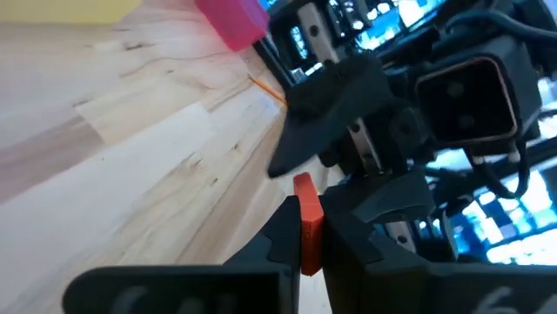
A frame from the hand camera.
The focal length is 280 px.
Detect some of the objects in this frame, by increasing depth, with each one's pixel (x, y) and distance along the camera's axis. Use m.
- pink block: [239, 23]; 0.487 m
- orange stick: [260, 84]; 0.542 m

